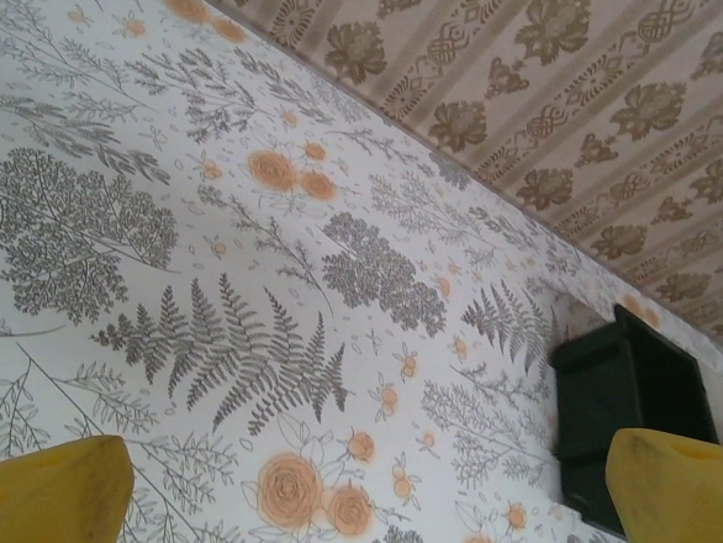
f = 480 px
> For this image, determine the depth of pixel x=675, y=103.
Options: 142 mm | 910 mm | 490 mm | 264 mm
490 mm
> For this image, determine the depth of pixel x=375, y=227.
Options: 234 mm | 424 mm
424 mm
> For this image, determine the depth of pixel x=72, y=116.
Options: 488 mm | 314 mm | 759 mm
314 mm
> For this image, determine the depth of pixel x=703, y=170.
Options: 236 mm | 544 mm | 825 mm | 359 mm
544 mm
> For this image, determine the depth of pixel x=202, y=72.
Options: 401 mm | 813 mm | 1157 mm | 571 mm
401 mm
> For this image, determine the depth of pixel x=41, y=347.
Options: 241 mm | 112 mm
241 mm
